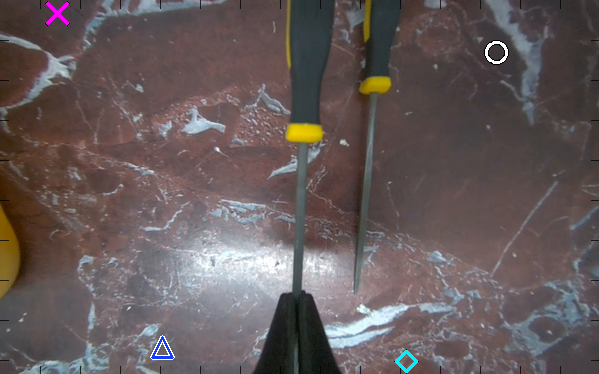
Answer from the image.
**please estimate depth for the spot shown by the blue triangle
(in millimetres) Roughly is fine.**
153 mm

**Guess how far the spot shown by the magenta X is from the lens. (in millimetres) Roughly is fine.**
122 mm

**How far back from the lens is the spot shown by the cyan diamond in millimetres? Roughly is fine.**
141 mm

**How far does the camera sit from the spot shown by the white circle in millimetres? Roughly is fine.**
109 mm

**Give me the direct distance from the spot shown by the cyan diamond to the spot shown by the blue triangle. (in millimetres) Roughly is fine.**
173 mm

